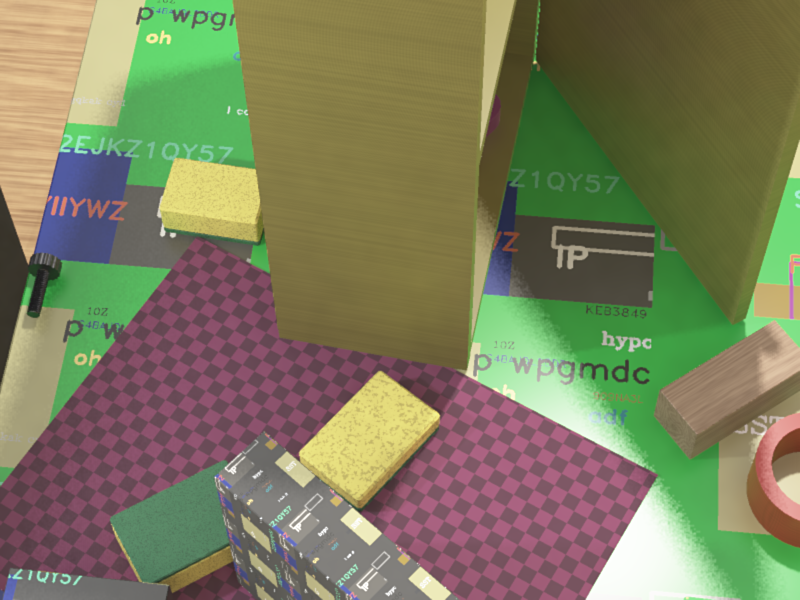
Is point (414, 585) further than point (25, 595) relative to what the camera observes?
No

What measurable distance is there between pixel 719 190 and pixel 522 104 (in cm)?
26.8

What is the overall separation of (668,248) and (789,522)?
29.6 cm

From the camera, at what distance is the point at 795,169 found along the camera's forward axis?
1.653 m

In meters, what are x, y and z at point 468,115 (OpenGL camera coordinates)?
(0.047, 0.128, -1.237)

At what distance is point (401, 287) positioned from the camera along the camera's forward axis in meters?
1.450

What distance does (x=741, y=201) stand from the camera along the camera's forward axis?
1.442 m

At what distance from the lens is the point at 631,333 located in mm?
1564

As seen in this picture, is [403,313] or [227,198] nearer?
[403,313]

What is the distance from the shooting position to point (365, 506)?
147.6 centimetres

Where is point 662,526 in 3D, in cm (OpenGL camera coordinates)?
(21.6, -18.6, -146.9)

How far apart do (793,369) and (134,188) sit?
0.616 meters

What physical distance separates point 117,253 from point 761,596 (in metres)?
0.638

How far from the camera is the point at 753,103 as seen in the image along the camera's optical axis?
135.3 cm

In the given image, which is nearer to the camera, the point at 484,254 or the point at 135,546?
the point at 135,546

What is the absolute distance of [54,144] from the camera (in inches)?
99.97

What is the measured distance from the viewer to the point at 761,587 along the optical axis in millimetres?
1440
